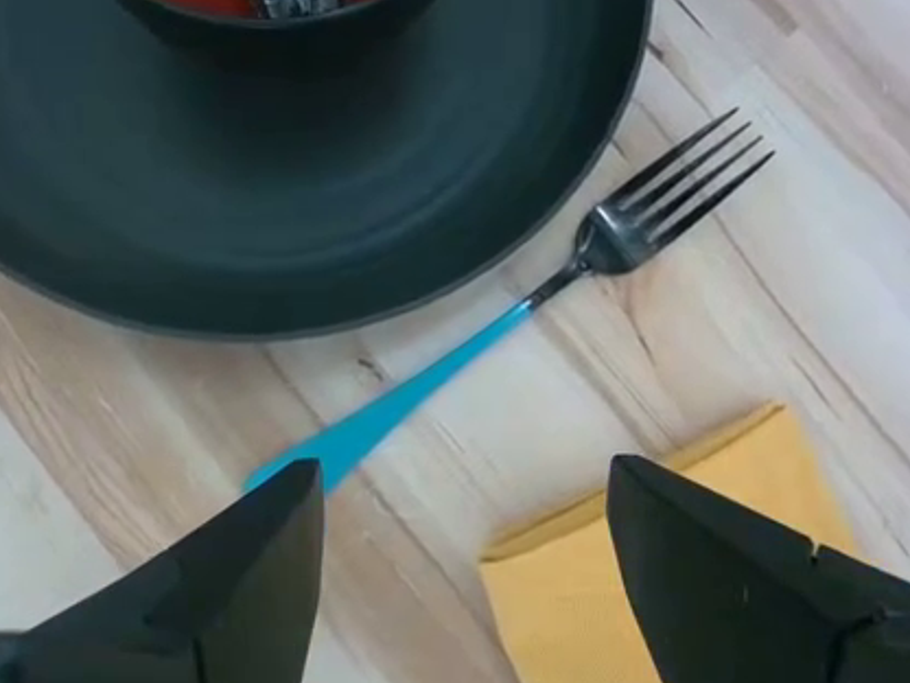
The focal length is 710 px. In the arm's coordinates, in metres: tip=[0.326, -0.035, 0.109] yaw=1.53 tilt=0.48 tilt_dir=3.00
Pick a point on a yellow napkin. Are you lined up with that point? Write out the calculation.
Yellow napkin: pixel (565, 620)
Going straight down, the gripper lands at: (414, 462)
Offset right in the image ≈ 0.044 m
Offset up in the image ≈ -0.046 m
Image right, in the arm's axes = (cos(yaw), sin(yaw)) = (cos(1.53), sin(1.53)) = (0.041, 0.999)
Image up, in the arm's axes = (-sin(yaw), cos(yaw)) = (-0.999, 0.041)
Move = offset right × image right + offset up × image up = 0.044 × (0.041, 0.999) + (-0.046) × (-0.999, 0.041) = (0.048, 0.042) m
Target = tip + move = (0.326, -0.035) + (0.048, 0.042) = (0.374, 0.007) m
Distance to move = √(0.048² + 0.042²) = 0.064 m
Lined up (within 0.02 m)? 0.064 ≥ 0.02, so no
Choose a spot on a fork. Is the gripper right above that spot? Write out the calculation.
Fork: pixel (644, 215)
Going straight down, the gripper lands at: (414, 462)
Offset right in the image ≈ 0.079 m
Offset up in the image ≈ 0.084 m
Image right, in the arm's axes = (cos(yaw), sin(yaw)) = (cos(1.53), sin(1.53)) = (0.041, 0.999)
Image up, in the arm's axes = (-sin(yaw), cos(yaw)) = (-0.999, 0.041)
Move = offset right × image right + offset up × image up = 0.079 × (0.041, 0.999) + 0.084 × (-0.999, 0.041) = (-0.081, 0.082) m
Target = tip + move = (0.326, -0.035) + (-0.081, 0.082) = (0.245, 0.047) m
Distance to move = √((-0.081)² + 0.082²) = 0.115 m
Lined up (within 0.02 m)? 0.115 ≥ 0.02, so no
